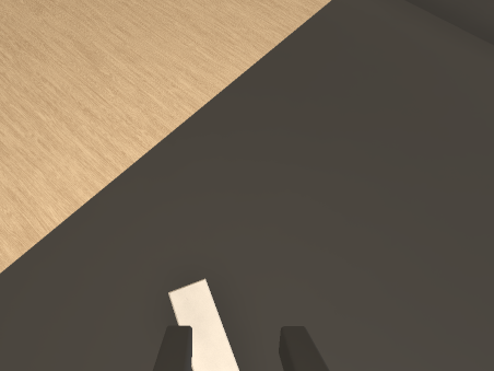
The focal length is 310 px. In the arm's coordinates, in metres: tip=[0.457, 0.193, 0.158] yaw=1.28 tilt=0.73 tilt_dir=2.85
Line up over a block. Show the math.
Block: at (209, 348)
Going straight down, the gripper lands at: (220, 341)
Offset right in the picture ~ -0.010 m
Offset up in the picture ~ -0.005 m
Picture right, in the arm's axes = (cos(yaw), sin(yaw)) = (cos(1.28), sin(1.28)) = (0.287, 0.958)
Picture up, in the arm's axes = (-sin(yaw), cos(yaw)) = (-0.958, 0.287)
Move = offset right * picture right + offset up * picture up = -0.010 * (0.287, 0.958) + (-0.005) * (-0.958, 0.287) = (0.002, -0.011) m
New position = tip + move = (0.457, 0.193) + (0.002, -0.011) = (0.459, 0.182) m
Distance to move = sqrt(0.002**2 + (-0.011)**2) = 0.011 m
Lined up before the move (within 0.02 m)? 0.011 < 0.02, so yes
